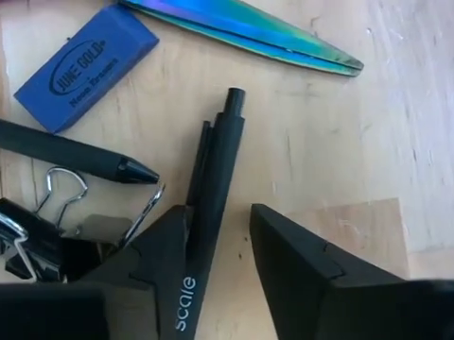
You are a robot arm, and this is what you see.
Q: Do you need to move left to be aligned with the binder clips at (22,237)?
A: Yes
Q: Specify the displacement of the fingertips to the black pen at (211,190), resolved along the gripper's left-right, up-down and forward-back axes. (in cm) Number only. Use signs: + is right and down and forward.
A: -0.6, -2.2, -2.1
Q: What depth would a depth sensor at the camera report for the binder clips at (22,237) (cm)? Number only.
A: 7.8
